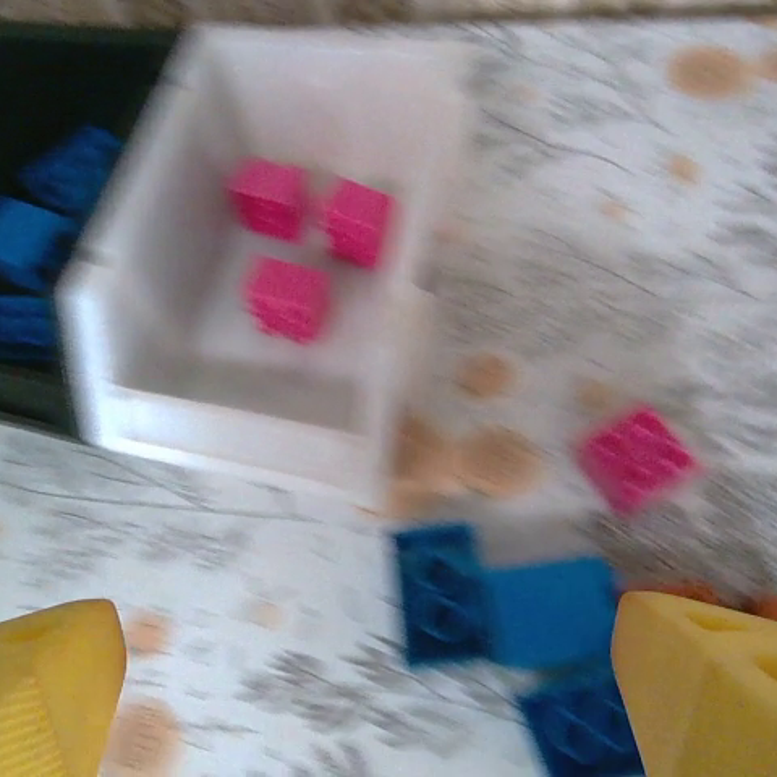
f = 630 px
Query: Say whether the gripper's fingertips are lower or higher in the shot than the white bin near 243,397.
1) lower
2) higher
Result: 1
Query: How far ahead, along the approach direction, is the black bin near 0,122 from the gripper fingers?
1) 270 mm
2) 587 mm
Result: 1
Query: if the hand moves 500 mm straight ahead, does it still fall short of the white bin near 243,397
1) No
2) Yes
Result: 1
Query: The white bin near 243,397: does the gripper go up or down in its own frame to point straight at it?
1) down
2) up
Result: 1
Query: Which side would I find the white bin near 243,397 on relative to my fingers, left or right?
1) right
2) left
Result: 2
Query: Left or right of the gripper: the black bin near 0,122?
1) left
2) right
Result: 1
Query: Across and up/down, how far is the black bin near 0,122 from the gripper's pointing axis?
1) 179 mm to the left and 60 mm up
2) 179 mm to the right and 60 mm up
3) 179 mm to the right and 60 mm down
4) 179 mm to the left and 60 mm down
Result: 1
